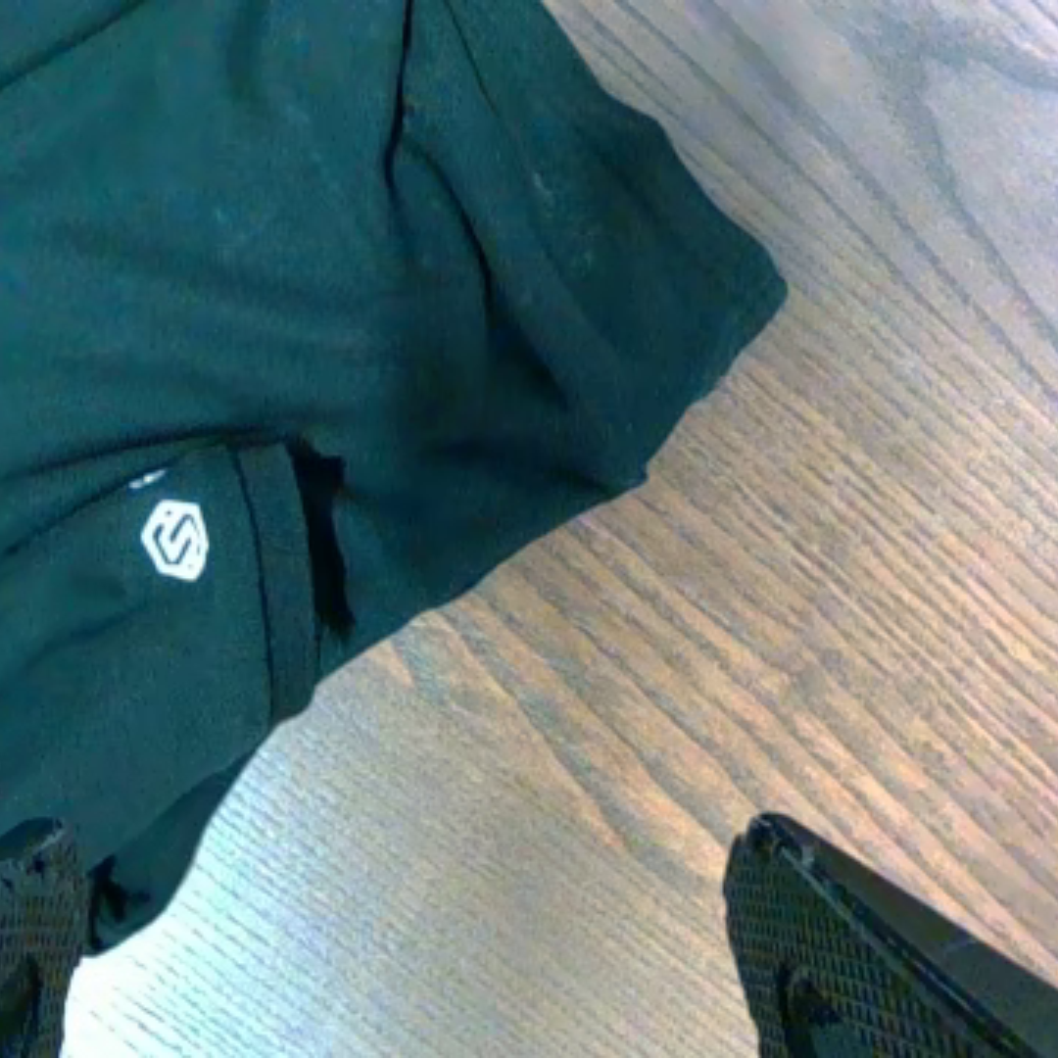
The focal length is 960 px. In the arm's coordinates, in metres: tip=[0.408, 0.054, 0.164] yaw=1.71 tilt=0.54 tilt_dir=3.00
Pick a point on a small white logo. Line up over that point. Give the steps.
Small white logo: at (171, 542)
Where the gripper would land: (310, 700)
Error right in the image ≈ -0.035 m
Error up in the image ≈ 0.039 m
Image right, in the arm's axes = (cos(yaw), sin(yaw)) = (cos(1.71), sin(1.71)) = (-0.139, 0.990)
Image up, in the arm's axes = (-sin(yaw), cos(yaw)) = (-0.990, -0.139)
Move = error right * image right + error up * image up = -0.035 * (-0.139, 0.990) + 0.039 * (-0.990, -0.139) = (-0.034, -0.040) m
Goal = tip + move = (0.408, 0.054) + (-0.034, -0.040) = (0.374, 0.014) m
Length of the move = sqrt((-0.034)^2 + (-0.040)^2) = 0.052 m
Lined up before the move (within 0.02 m)? 0.052 >= 0.02, so no
